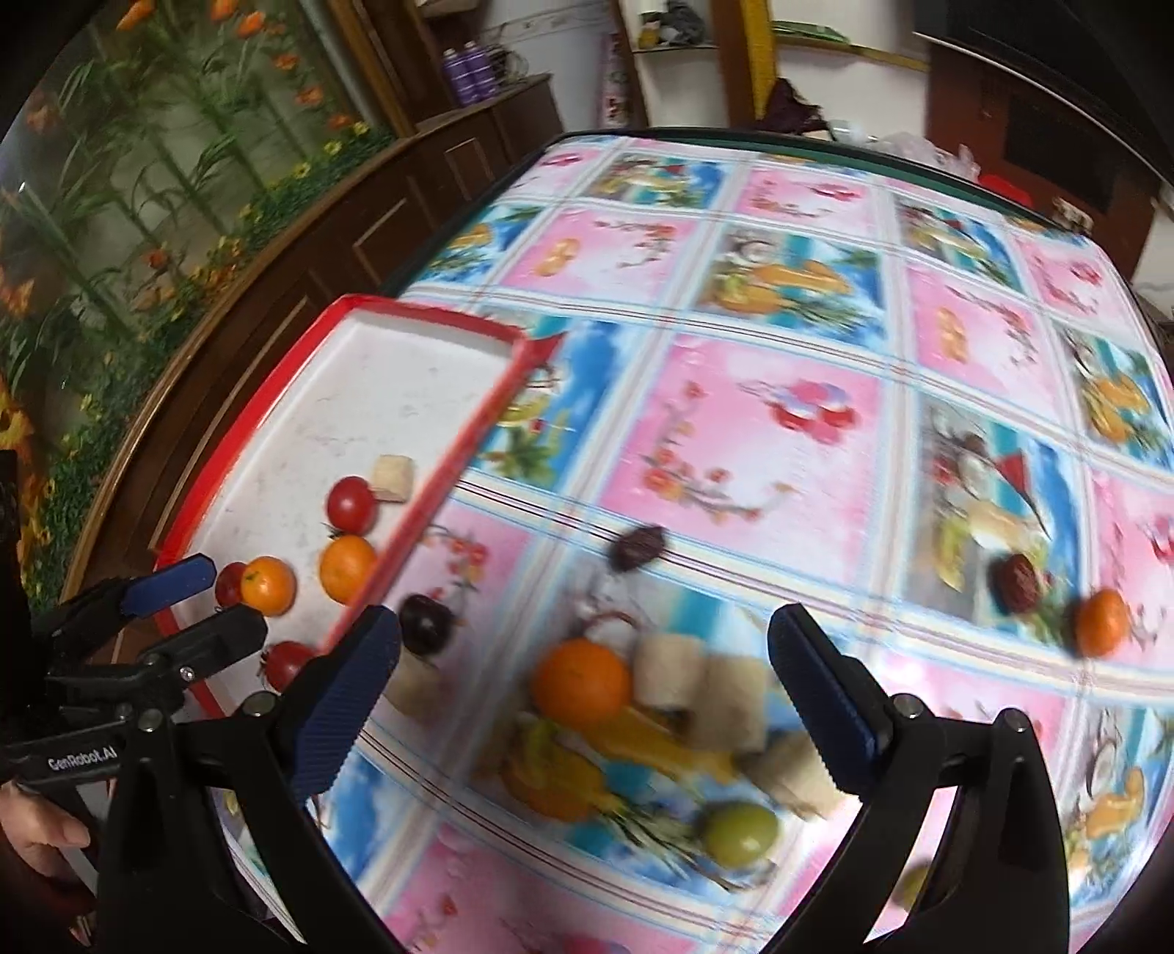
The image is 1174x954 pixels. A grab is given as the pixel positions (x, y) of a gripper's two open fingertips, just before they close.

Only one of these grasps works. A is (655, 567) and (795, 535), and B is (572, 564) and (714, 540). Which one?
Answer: B

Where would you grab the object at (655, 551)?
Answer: [[638, 512], [646, 593]]

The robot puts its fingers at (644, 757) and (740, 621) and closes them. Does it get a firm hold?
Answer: Yes

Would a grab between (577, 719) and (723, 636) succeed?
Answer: No

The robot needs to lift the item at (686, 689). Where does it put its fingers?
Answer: [[648, 589], [672, 801]]

